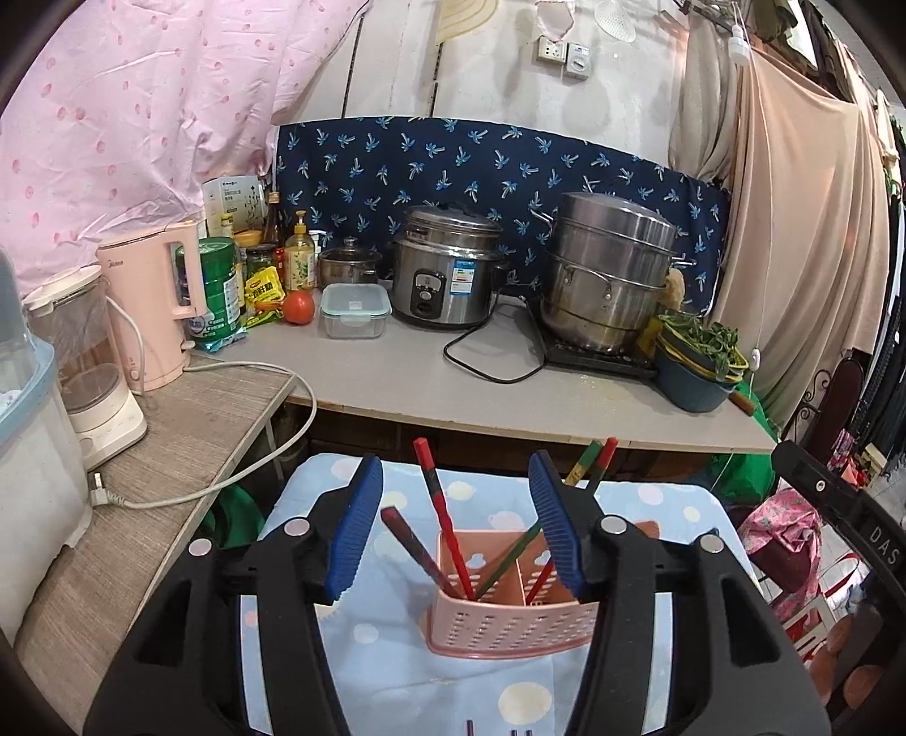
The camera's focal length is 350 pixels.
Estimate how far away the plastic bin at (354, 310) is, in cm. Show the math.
True span ~ 14.2 cm
Opposite edges: (320, 311), (390, 311)
Span in pixels = 390 - 320 = 70 px
Distance = focal length * true span / span in pixels = 350 * 14.2 / 70 = 71.0 cm
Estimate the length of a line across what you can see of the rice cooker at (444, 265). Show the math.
True span ~ 25.3 cm
Opposite edges: (394, 263), (505, 269)
Span in pixels = sqrt((505 - 394)**2 + (269 - 263)**2) = 111 px
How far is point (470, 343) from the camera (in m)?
0.754
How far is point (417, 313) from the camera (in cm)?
75.5
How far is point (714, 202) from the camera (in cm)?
79.0
